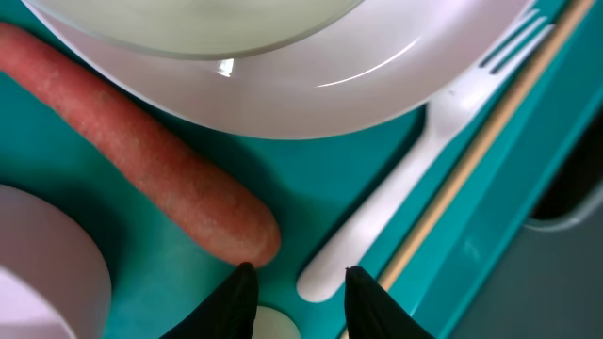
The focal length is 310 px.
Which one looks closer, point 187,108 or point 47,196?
point 187,108

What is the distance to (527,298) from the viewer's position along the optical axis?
14.2cm

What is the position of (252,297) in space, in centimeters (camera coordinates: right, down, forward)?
(-1.5, 3.7, 9.0)

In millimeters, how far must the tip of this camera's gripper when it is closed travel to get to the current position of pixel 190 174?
54

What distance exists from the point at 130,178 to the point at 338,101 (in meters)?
0.08

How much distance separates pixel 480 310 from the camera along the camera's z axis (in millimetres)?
161

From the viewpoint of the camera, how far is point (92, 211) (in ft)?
0.44

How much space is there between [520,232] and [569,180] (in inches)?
1.27

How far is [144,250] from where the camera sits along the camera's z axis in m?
0.14

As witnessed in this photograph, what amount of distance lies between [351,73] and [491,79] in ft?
0.20

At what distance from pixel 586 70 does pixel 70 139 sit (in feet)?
0.71

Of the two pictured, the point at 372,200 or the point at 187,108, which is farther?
the point at 372,200

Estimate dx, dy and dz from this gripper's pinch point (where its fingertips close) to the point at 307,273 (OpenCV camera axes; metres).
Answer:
(0.004, 0.019, 0.060)

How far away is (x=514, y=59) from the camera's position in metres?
0.12

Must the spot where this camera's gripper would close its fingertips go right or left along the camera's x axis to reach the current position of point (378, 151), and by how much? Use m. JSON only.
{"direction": "right", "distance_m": 0.036}

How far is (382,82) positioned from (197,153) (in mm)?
77

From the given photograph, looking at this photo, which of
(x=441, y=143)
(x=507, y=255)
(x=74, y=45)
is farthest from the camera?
(x=507, y=255)

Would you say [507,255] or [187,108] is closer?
[187,108]

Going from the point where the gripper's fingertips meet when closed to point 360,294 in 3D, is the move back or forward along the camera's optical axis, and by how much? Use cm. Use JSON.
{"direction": "back", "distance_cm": 2.1}

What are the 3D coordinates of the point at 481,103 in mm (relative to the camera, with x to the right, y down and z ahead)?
(78, -29, 132)

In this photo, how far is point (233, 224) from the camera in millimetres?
116

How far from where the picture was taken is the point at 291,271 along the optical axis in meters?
0.16

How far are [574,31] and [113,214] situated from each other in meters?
0.21

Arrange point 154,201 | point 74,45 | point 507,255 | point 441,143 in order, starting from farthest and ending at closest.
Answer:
point 507,255 → point 441,143 → point 154,201 → point 74,45

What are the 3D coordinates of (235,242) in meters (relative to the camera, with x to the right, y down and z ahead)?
(-0.026, 0.028, 0.118)

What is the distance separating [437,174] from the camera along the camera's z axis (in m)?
0.15

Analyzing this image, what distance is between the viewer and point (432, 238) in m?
0.16
